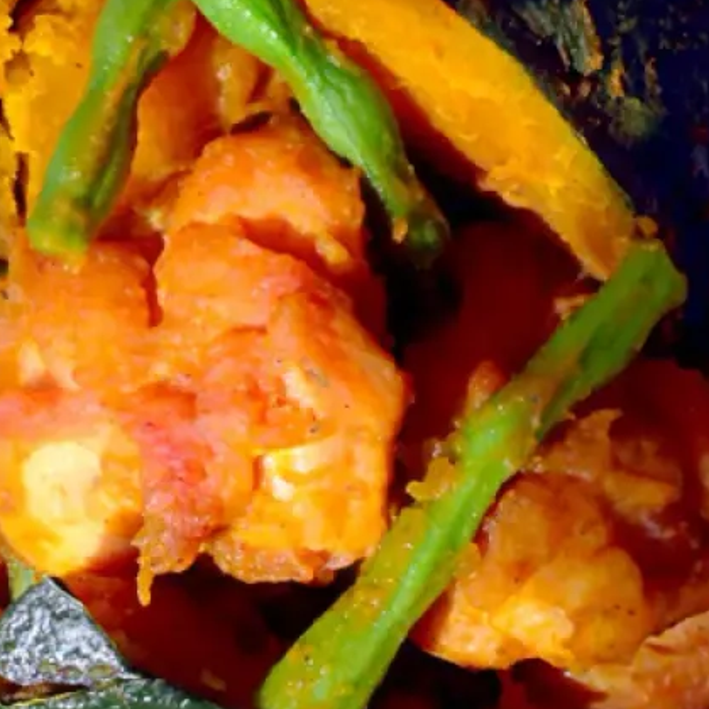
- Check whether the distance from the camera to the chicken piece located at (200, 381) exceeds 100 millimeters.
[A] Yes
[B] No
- A
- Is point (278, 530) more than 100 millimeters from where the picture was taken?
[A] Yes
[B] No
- A
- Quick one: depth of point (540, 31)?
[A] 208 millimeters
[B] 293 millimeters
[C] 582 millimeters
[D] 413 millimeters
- A
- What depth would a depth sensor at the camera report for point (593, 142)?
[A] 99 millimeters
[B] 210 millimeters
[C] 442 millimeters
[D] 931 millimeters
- B
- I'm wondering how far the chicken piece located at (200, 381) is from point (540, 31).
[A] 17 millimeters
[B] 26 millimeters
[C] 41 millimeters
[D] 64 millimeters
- C
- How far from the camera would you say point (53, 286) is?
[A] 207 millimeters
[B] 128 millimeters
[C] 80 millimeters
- A
